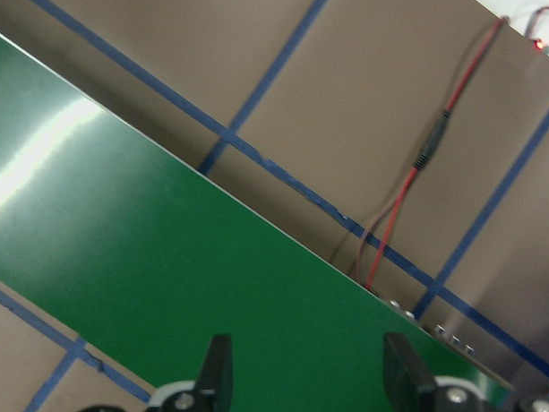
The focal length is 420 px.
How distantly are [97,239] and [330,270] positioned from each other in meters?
0.175

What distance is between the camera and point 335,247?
0.383 m

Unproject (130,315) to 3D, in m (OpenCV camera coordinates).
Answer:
(-0.106, 0.081, 0.308)

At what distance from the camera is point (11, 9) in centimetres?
36.9

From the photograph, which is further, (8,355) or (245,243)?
(8,355)

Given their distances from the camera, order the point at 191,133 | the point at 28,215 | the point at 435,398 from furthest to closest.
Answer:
the point at 191,133 → the point at 28,215 → the point at 435,398

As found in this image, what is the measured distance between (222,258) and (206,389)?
195 mm

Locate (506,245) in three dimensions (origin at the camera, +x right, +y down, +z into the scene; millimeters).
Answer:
(218, 37, 390)

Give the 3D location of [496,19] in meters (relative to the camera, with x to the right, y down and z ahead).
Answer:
(0.206, -0.174, 0.384)

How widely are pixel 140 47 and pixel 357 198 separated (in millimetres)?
239

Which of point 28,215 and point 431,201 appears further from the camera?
point 431,201

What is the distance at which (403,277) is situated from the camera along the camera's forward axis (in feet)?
1.268

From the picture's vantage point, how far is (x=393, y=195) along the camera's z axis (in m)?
0.384

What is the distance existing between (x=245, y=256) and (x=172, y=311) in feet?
0.222

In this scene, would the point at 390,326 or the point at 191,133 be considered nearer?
the point at 390,326

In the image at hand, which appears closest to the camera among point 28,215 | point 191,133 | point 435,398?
point 435,398

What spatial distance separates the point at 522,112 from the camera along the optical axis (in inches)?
15.25

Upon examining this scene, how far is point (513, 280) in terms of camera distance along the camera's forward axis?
0.391 metres

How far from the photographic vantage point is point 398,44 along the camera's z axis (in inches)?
15.03

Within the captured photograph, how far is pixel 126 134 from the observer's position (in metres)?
0.306

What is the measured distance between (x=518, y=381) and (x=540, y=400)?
0.356 metres

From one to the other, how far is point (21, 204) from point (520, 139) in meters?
0.428

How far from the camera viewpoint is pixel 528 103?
1.271 ft
